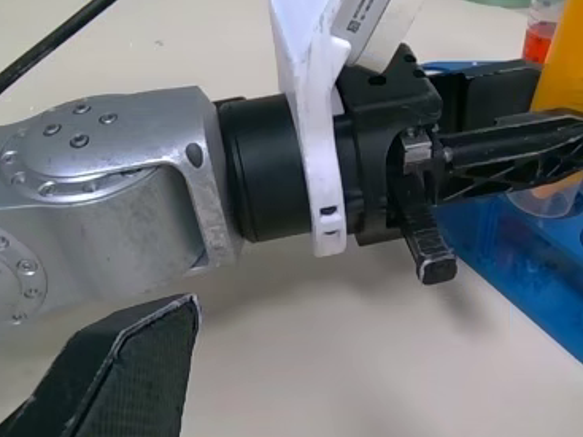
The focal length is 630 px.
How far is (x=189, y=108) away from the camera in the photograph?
19.4 centimetres

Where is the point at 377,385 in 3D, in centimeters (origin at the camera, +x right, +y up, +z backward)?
(3.2, -6.2, -22.9)

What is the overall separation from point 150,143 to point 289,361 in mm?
101

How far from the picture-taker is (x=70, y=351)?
7.6 cm

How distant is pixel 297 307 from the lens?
266 mm

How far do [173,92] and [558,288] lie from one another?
170mm

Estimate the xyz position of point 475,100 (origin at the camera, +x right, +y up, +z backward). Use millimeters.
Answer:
(70, 44, -240)

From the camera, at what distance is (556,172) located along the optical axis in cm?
21.3

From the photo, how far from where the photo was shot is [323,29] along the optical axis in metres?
0.170

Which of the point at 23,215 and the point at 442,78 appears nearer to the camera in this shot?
the point at 23,215

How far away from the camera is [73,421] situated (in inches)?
2.51

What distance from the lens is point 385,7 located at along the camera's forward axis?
0.555 feet

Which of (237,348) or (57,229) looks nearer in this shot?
(57,229)

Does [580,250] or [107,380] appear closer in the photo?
[107,380]

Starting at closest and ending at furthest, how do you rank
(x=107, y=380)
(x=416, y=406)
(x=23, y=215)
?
(x=107, y=380) → (x=23, y=215) → (x=416, y=406)

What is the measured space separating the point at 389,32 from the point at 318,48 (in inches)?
0.84

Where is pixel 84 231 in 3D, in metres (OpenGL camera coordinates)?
(-0.056, -0.004, -0.181)

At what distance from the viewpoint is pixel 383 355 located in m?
0.242

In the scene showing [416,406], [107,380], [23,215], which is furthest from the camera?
[416,406]

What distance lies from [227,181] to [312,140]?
0.029 meters

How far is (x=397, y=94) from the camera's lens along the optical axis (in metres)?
0.196

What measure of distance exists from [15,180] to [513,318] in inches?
7.53
